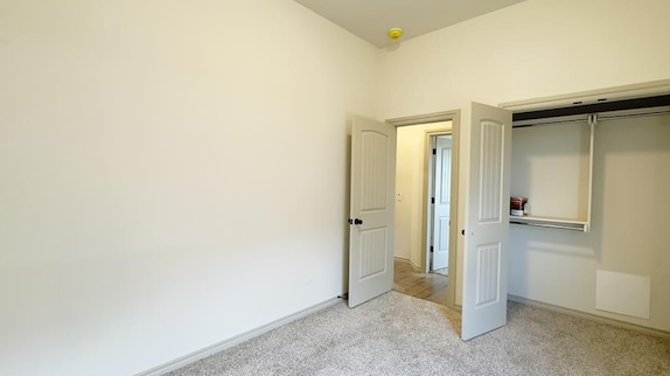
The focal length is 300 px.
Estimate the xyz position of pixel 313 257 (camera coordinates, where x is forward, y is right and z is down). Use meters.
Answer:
(3.12, -0.21, 0.72)

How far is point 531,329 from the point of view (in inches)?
104

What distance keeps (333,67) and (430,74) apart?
3.59ft

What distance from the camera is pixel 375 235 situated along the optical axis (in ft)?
11.5

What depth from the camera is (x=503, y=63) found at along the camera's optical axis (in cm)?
288

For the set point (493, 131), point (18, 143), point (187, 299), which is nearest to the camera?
point (18, 143)

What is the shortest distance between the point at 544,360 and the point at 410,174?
123 inches

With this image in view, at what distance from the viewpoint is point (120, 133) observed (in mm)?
1914

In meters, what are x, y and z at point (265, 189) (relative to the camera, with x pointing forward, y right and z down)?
(2.67, -0.60, 0.02)

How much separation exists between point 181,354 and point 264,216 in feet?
3.78

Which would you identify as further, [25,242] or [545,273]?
[545,273]

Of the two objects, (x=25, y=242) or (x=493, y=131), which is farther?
(x=493, y=131)

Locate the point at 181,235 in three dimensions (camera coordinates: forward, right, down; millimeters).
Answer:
(2183, -1080, 335)

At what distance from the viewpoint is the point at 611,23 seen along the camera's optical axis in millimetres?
2338

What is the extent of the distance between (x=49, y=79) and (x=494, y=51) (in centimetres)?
343

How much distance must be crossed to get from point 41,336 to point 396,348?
223 cm

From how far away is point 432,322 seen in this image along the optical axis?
2830 mm

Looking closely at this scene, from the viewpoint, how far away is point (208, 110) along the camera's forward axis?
7.55 ft

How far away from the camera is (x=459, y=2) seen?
278 cm

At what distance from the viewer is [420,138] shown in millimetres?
4726

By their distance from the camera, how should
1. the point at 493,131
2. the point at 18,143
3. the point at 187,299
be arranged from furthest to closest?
1. the point at 493,131
2. the point at 187,299
3. the point at 18,143

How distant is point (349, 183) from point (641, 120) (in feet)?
9.09

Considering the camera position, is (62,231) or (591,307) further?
(591,307)
